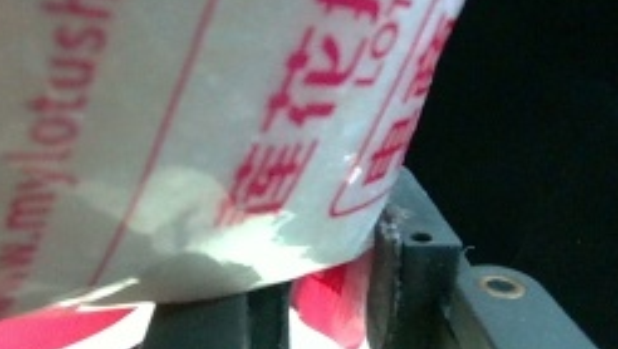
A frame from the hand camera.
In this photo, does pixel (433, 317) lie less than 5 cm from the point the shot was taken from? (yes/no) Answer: no
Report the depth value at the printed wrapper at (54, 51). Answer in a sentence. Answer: It's roughly 4.4 cm from the lens.
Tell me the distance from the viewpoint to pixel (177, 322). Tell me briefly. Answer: Around 6.7 cm.
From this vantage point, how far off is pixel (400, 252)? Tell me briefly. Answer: 7.9 cm.
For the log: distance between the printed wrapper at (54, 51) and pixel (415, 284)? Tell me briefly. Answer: About 5.8 cm.
